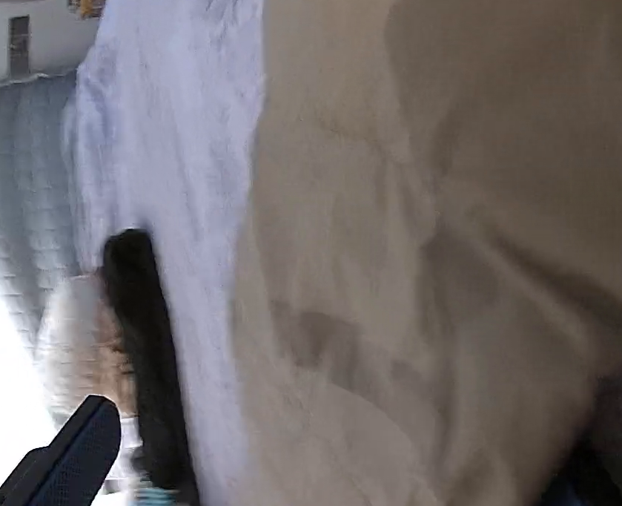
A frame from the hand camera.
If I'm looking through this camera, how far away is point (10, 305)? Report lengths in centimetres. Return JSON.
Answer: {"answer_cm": 130.5}
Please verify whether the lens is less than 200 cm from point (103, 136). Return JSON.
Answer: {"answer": true}
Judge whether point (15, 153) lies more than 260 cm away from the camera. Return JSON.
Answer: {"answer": false}
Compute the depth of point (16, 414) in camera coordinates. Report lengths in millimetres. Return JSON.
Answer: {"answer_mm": 1391}
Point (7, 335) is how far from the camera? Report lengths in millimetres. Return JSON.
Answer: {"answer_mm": 1351}
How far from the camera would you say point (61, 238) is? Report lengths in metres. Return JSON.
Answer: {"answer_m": 1.331}
